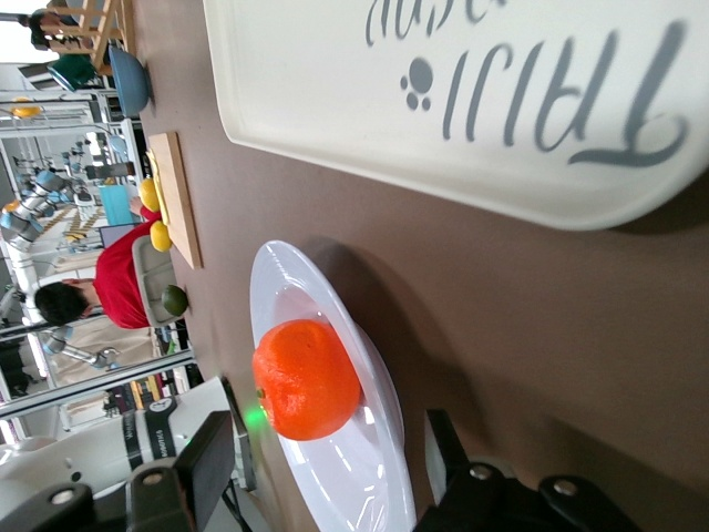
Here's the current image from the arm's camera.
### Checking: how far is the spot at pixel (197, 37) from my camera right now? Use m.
0.460 m

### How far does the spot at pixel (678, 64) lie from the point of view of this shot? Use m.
0.092 m

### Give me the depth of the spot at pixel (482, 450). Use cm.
18.4 cm

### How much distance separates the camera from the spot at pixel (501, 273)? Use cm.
15.3 cm

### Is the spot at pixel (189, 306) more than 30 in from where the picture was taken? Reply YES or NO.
YES

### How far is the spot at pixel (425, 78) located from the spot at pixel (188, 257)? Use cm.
73.4 cm

